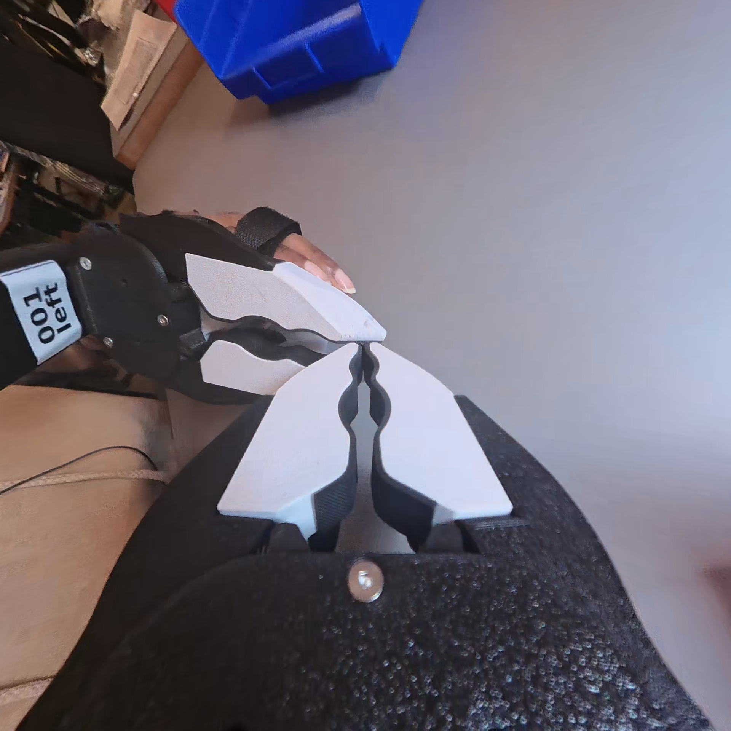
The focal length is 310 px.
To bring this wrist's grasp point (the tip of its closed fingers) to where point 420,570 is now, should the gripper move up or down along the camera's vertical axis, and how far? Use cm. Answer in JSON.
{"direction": "down", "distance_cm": 4.2}

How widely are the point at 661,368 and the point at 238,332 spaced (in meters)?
0.193

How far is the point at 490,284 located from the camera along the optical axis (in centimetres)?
17.6

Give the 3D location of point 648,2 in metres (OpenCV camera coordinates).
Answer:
(0.153, -0.197, 0.166)

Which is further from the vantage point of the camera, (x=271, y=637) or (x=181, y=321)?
(x=181, y=321)

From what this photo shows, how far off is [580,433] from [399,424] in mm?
104

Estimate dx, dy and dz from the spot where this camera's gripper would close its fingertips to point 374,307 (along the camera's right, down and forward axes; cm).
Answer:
(0.6, -3.3, 7.2)

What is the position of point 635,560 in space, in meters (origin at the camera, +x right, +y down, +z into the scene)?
(0.106, 0.077, 0.120)

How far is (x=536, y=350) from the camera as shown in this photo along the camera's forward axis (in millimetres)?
156

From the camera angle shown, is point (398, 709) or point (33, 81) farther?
point (33, 81)

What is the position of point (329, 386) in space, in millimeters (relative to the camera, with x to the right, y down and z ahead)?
(-12, 7, 100)

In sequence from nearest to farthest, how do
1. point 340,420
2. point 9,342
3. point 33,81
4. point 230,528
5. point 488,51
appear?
point 230,528 < point 340,420 < point 9,342 < point 488,51 < point 33,81

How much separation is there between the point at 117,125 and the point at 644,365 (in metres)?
0.897

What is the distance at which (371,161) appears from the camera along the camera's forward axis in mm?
251

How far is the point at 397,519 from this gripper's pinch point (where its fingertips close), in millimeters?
84

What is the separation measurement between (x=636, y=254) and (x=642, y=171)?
0.145 ft

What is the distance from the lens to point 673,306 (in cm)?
13.2

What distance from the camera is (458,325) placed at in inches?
7.10

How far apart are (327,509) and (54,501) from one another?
27.2 cm

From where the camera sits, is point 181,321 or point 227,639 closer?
point 227,639

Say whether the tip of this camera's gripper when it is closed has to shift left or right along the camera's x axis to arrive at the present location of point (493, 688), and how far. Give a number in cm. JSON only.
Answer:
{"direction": "right", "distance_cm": 1.7}

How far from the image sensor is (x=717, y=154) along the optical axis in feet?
0.447

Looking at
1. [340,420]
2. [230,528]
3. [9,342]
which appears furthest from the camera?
[9,342]

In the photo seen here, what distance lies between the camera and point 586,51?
17.8 centimetres

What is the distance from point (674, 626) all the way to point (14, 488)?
372mm

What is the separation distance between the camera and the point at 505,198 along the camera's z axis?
0.602ft

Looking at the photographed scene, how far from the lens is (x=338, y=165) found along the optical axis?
272mm
